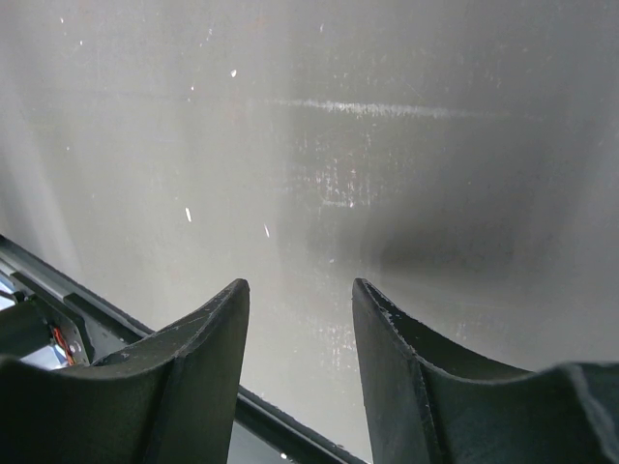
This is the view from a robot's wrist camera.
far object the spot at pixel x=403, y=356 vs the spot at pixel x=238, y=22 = The spot at pixel x=238, y=22
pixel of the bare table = x=300, y=300
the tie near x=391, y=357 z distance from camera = Tie not found
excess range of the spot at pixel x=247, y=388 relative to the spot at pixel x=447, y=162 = 13.0 cm
